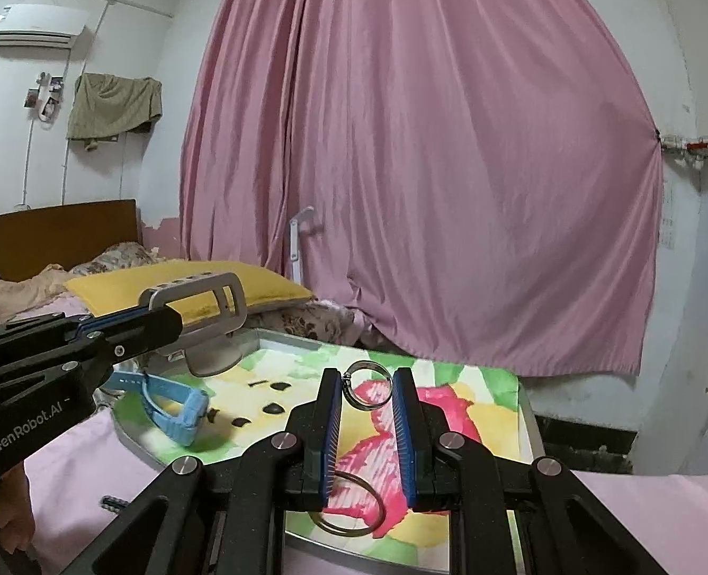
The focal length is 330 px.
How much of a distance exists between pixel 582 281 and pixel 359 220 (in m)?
0.94

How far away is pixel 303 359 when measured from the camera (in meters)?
0.40

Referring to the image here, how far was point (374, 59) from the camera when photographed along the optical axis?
3.766 feet

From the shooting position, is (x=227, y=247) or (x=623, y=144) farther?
(x=227, y=247)

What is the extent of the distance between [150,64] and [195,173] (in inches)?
55.09

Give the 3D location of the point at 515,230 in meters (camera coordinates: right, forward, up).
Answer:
(0.579, 1.058, 0.208)

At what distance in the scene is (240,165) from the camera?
1563 millimetres

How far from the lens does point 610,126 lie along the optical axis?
80.5 cm

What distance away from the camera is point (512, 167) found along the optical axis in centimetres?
101.2

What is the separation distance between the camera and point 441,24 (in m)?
0.95

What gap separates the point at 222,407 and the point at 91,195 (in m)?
2.49

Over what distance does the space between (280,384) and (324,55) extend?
1521 millimetres

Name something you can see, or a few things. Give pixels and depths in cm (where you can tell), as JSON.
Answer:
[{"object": "pink bedspread", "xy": [678, 521]}, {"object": "shallow tray", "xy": [527, 415], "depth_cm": 26.9}, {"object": "larger thin ring", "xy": [347, 505]}, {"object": "small silver ring", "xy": [368, 386]}, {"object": "light blue watch", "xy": [175, 410]}]

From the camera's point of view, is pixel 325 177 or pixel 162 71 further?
pixel 162 71

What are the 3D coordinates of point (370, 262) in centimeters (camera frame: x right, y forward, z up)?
(7.2, 138.0, 10.5)

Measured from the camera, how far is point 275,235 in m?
1.49

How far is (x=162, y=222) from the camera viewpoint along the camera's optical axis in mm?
2060

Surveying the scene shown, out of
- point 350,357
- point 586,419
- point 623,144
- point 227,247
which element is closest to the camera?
point 350,357
